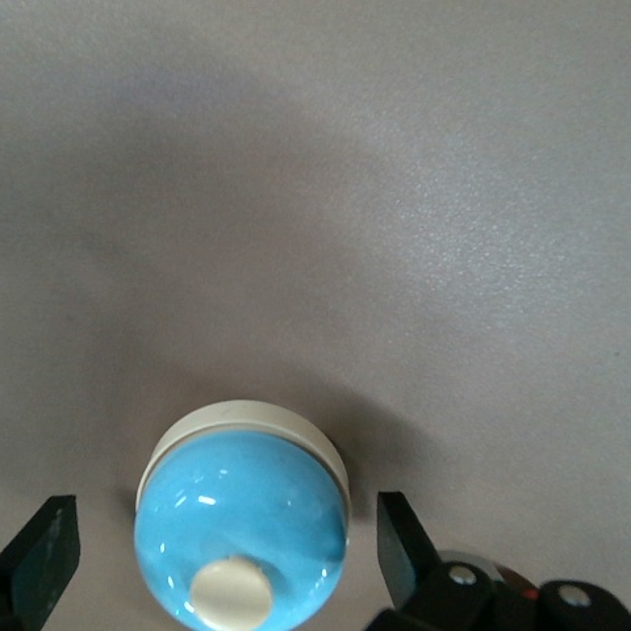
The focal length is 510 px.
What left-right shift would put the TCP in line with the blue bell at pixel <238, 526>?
right by 0.5 centimeters
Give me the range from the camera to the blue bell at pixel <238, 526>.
12.1 centimeters
